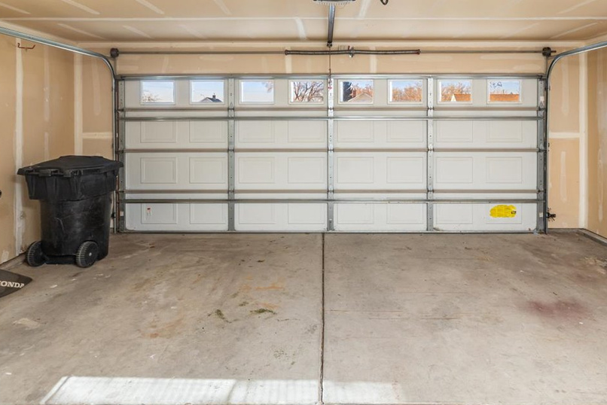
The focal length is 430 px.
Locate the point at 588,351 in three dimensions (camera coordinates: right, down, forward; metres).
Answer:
(1.82, 0.95, 2.65)

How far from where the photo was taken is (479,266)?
14.7 feet

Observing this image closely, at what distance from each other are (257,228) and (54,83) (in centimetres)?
312

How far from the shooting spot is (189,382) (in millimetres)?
2432

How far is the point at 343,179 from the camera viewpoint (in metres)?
6.07

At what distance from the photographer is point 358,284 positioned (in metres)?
4.01

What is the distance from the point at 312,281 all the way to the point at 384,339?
51.6 inches

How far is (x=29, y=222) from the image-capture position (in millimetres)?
5071

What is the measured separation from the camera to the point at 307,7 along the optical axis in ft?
14.1

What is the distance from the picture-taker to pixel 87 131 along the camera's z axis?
245 inches

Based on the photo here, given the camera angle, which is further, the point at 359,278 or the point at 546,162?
the point at 546,162

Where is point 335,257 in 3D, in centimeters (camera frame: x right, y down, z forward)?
(37, 63, 490)

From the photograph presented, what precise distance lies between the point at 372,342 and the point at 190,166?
414 centimetres

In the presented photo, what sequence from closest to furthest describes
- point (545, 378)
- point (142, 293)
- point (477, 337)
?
1. point (545, 378)
2. point (477, 337)
3. point (142, 293)

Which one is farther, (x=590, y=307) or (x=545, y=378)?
(x=590, y=307)

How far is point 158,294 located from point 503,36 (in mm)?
5131

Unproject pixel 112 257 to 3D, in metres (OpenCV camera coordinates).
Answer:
(-2.18, 0.63, 5.07)

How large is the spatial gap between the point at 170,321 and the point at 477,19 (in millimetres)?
4340

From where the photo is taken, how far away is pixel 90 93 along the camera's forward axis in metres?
6.18

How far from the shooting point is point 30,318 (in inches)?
133

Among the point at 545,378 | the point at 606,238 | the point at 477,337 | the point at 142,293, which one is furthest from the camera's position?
the point at 606,238

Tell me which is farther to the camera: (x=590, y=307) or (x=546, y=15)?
(x=546, y=15)

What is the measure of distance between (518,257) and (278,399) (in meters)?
3.64
